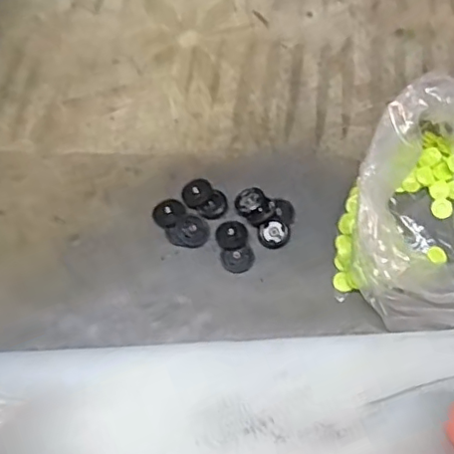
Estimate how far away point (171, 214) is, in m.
0.366
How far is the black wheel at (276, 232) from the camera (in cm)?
36.6
